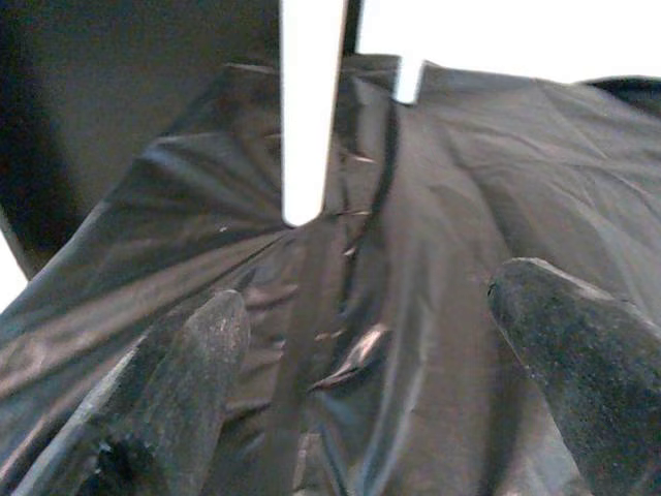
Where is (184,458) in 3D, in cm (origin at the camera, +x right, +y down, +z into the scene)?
(-2.4, 3.4, 6.7)

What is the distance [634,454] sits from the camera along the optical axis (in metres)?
0.06

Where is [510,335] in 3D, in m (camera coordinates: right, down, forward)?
(0.040, 0.020, 0.096)

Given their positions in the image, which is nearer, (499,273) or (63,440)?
(63,440)

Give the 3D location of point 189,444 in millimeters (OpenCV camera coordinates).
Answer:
(-24, 32, 68)

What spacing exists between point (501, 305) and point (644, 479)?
1.74 inches

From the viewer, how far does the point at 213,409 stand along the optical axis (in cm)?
7.8

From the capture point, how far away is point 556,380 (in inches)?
3.11

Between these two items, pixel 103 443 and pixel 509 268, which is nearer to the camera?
pixel 103 443

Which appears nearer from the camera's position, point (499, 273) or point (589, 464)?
point (589, 464)

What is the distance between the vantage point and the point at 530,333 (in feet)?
0.29

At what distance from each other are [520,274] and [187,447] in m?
0.08

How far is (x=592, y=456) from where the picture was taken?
0.07 m

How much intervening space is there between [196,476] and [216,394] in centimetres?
1.5

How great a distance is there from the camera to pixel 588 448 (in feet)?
0.23

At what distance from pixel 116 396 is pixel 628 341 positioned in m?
0.08

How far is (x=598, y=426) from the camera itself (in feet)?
0.23

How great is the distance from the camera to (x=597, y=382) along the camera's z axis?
68mm

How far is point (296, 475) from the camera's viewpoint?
0.14 m
